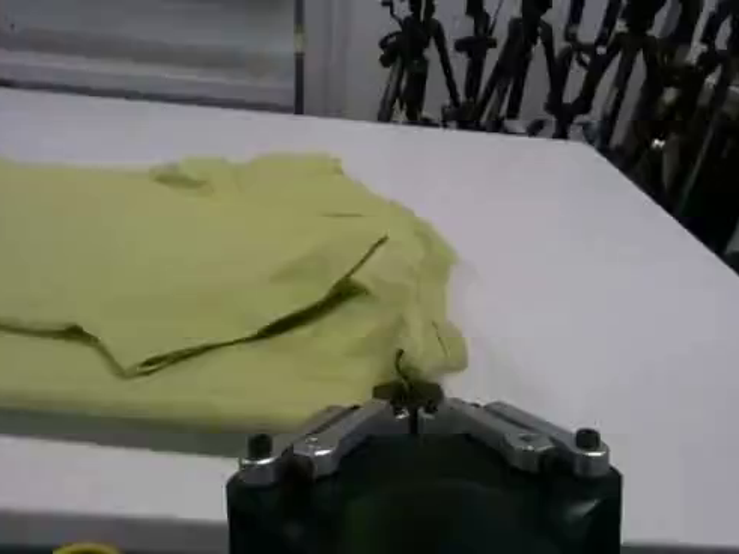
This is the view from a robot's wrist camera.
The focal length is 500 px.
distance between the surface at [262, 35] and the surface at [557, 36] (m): 0.82
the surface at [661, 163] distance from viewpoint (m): 1.15
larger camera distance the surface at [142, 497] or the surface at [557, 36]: surface at [557, 36]
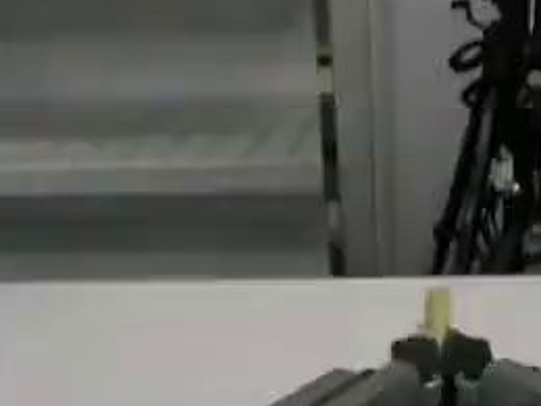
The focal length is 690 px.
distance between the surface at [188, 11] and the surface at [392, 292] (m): 0.93
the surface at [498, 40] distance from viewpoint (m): 0.92
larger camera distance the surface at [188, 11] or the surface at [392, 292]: surface at [188, 11]
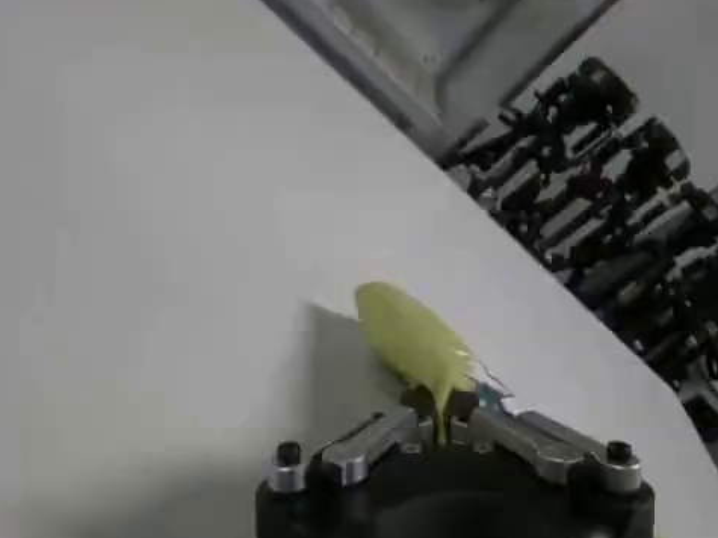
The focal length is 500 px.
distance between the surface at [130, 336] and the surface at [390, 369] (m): 0.14
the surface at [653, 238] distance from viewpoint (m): 1.40
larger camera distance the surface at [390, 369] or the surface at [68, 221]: surface at [390, 369]
